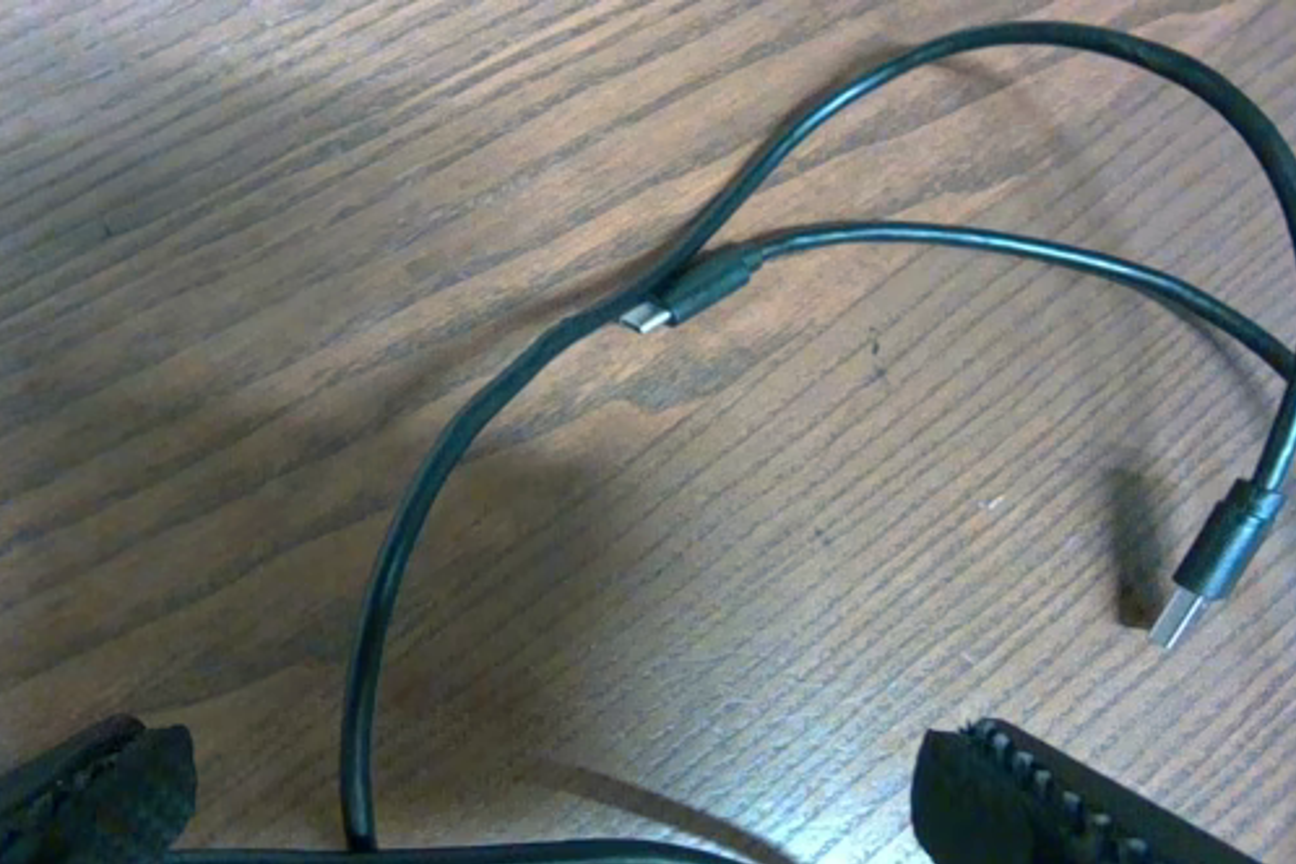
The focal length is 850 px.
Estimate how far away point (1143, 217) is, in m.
0.20
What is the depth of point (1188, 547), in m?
0.18
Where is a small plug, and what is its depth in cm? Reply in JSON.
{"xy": [1240, 519], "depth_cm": 16.0}
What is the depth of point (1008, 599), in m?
0.17
